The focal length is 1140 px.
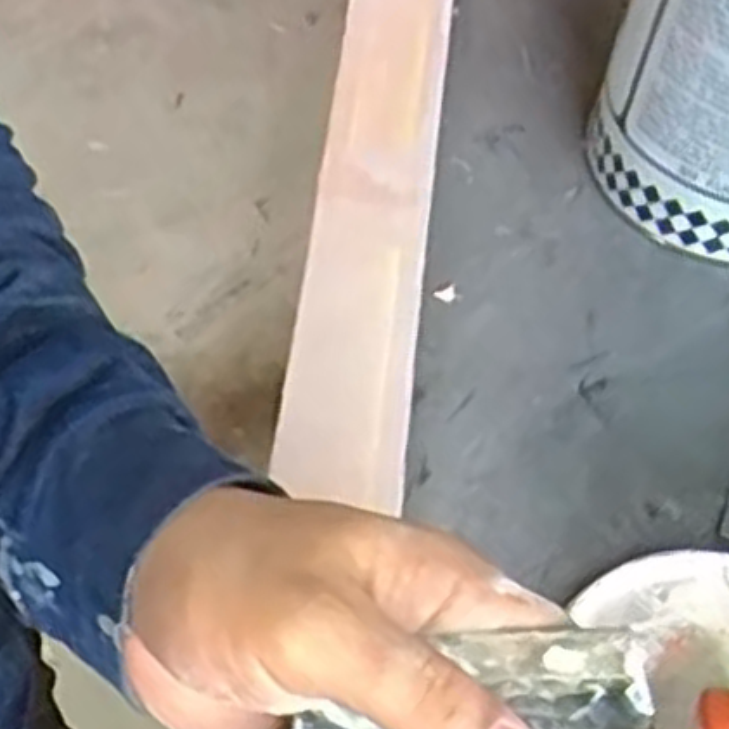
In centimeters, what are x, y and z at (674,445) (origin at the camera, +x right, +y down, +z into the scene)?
(16.0, 4.3, 59.6)

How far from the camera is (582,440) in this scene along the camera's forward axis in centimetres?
59.8

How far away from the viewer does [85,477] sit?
1.029ft

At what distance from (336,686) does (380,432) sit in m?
0.20

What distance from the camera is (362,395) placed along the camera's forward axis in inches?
17.97

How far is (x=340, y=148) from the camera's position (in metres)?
0.53

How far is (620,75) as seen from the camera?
60.1 centimetres

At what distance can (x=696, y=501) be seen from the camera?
1.877ft

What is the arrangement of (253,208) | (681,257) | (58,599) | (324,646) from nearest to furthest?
1. (324,646)
2. (58,599)
3. (681,257)
4. (253,208)

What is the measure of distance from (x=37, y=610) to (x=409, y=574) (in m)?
0.11

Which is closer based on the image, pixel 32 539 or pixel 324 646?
pixel 324 646

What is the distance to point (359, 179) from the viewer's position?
0.52m

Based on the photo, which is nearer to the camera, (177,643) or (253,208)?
(177,643)

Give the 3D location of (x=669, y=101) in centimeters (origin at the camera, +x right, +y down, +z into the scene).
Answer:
(14.8, -12.7, 57.9)

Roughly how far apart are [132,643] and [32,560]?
0.04 metres

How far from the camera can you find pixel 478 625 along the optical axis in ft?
0.94

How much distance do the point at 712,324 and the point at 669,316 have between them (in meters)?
0.02

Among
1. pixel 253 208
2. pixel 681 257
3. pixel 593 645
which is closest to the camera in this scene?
pixel 593 645

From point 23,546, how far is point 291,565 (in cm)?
9.4

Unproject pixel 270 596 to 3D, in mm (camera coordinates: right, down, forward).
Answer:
(-22, 54, 261)

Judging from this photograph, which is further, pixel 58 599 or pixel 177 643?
pixel 58 599

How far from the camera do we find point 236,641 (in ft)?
0.85

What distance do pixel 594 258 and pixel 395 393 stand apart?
247mm
